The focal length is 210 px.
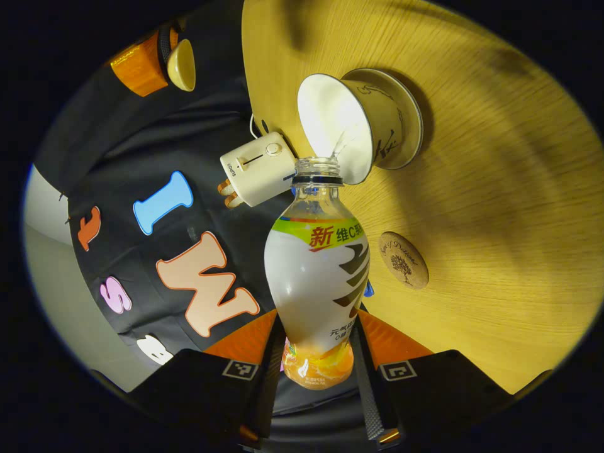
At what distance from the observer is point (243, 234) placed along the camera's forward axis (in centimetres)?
67.6

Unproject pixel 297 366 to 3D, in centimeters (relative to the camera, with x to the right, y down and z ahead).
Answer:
(-0.6, 11.6, 11.4)

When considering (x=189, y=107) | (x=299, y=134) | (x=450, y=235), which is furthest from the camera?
(x=189, y=107)

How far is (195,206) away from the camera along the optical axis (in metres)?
0.682

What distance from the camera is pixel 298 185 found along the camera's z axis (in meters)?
0.104

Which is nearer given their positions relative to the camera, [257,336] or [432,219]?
[257,336]

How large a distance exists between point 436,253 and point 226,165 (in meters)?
0.413

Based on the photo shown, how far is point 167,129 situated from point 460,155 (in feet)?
3.225

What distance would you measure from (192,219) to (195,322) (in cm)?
44.5

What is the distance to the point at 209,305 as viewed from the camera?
62.7cm

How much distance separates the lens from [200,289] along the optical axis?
633 millimetres

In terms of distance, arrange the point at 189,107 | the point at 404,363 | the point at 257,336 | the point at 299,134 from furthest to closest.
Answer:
the point at 189,107
the point at 299,134
the point at 257,336
the point at 404,363

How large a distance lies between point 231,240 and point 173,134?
0.604 meters

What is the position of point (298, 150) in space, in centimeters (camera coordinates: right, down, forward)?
(-0.9, -17.5, 38.0)

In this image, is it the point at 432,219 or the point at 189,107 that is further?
the point at 189,107

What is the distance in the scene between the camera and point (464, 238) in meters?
0.123

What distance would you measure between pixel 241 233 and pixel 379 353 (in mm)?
651

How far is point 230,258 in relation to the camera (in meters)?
0.660

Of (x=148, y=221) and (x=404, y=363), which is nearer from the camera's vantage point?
(x=404, y=363)

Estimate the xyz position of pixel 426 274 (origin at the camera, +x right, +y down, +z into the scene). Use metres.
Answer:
(0.152, 0.067, 0.206)

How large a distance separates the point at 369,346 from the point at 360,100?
143 millimetres

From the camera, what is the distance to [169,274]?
63.3 centimetres

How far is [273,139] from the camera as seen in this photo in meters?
0.401
